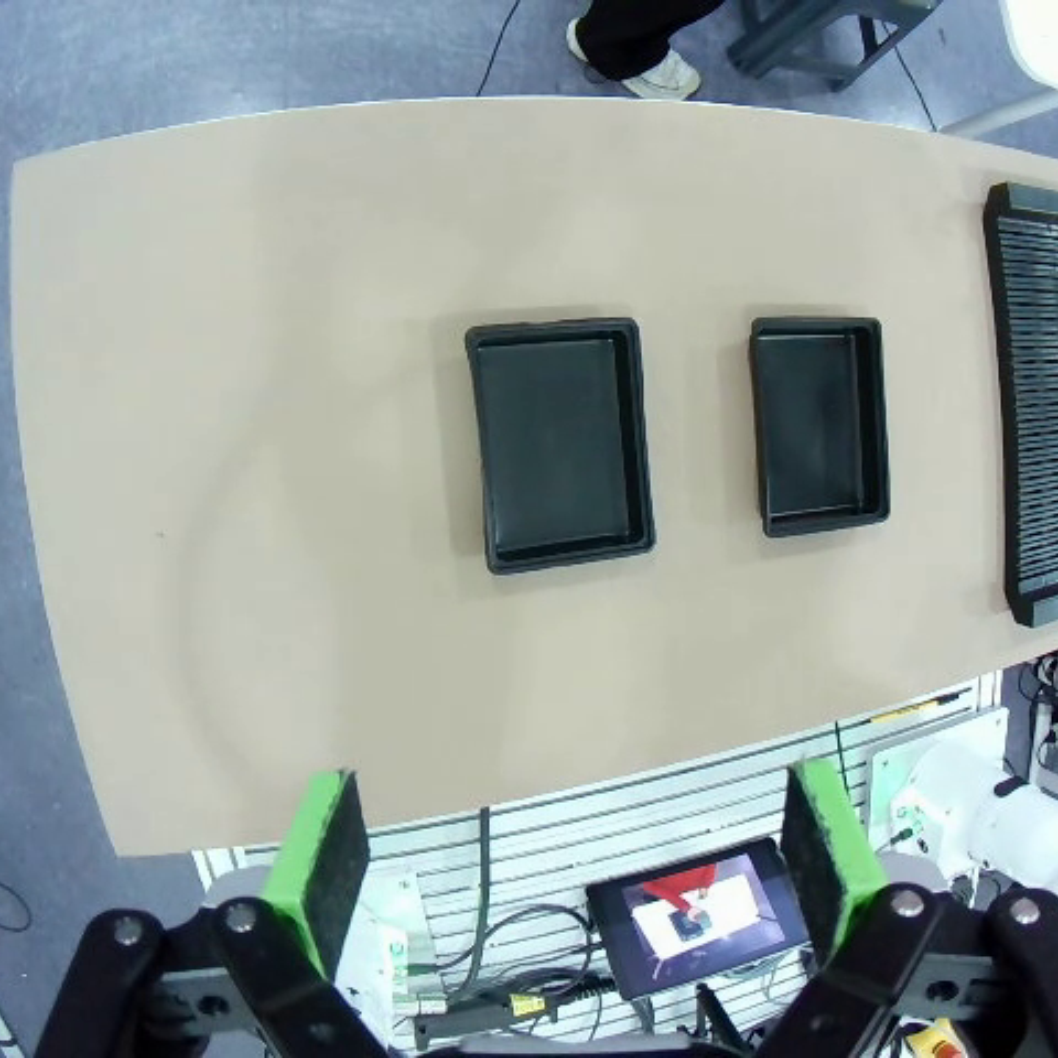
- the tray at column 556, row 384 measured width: 5.2 inches.
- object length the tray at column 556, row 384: 7.4 inches.
